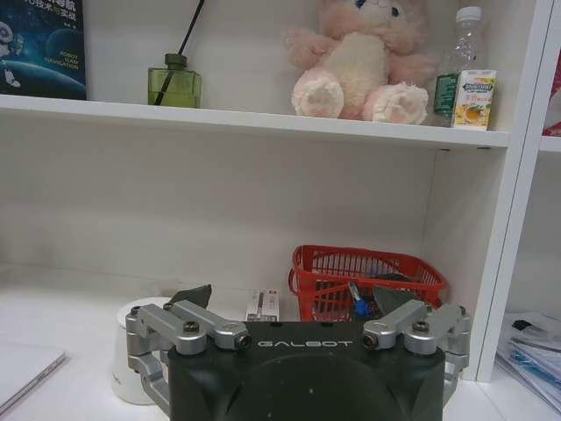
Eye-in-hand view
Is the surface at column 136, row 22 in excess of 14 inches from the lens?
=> yes
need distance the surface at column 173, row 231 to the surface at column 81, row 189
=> around 8.6 inches
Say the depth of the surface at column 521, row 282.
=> around 27.3 inches
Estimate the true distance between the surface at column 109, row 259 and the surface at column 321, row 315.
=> around 19.2 inches
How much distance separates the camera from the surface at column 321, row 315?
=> around 22.0 inches
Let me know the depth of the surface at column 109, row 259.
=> around 29.7 inches
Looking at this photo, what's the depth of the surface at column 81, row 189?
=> around 28.9 inches
